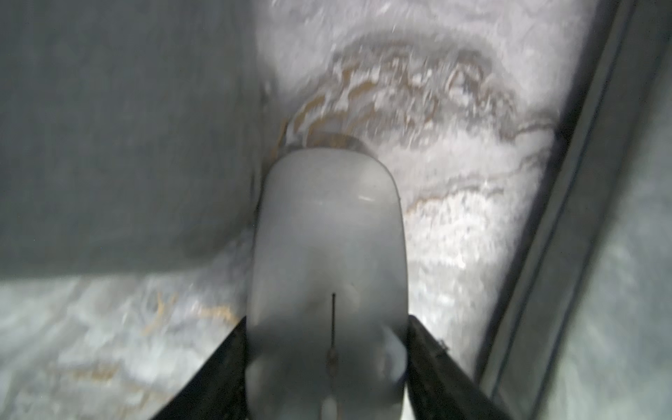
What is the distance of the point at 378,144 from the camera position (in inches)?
4.24

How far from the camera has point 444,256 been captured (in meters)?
0.12

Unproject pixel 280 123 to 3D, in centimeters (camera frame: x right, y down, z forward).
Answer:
(-2.2, -3.2, 10.1)

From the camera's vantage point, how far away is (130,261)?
0.321 feet

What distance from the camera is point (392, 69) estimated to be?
0.11 m

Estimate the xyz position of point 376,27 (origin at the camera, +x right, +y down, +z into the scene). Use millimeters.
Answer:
(19, -72, 103)

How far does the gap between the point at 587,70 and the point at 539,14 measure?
0.124 ft

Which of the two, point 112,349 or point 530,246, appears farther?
point 530,246

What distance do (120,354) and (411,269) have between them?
135 mm

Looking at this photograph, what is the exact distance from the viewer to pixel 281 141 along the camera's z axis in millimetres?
101

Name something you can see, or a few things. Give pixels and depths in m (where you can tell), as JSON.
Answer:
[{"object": "counter", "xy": [454, 145], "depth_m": 0.113}, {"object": "mouse", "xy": [326, 236]}]

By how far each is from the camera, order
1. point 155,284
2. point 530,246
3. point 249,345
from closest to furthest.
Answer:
point 249,345, point 155,284, point 530,246

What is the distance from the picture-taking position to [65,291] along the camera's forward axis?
0.10 m

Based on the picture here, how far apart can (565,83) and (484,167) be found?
5.8 cm

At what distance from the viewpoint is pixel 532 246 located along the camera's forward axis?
0.12m

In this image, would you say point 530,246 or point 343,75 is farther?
point 530,246

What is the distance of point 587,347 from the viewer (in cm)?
10.1

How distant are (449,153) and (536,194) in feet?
0.17
